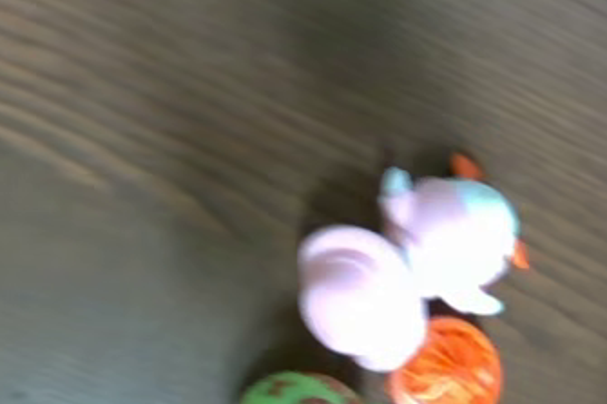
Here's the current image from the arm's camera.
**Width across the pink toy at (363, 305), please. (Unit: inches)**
approx. 2.0in

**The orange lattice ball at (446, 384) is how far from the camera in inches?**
approx. 10.6in

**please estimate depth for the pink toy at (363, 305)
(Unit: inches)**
approx. 9.6in

